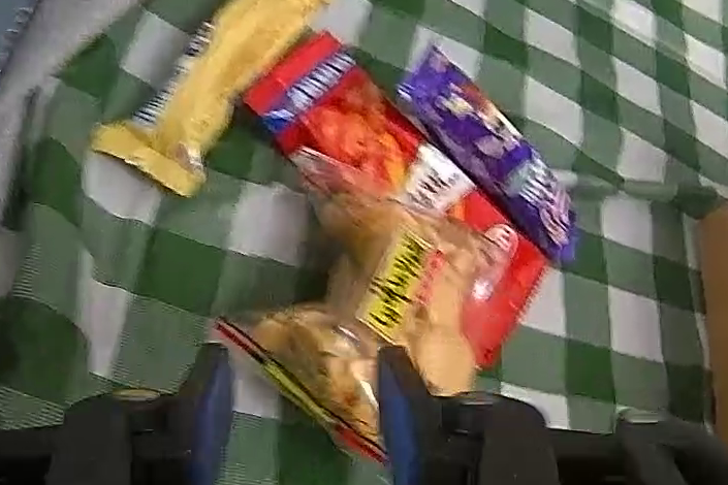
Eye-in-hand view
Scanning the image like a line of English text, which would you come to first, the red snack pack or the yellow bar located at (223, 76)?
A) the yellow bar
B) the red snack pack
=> A
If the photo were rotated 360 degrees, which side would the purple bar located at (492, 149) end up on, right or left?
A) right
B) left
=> A
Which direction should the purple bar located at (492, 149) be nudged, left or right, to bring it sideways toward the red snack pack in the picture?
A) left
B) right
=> A
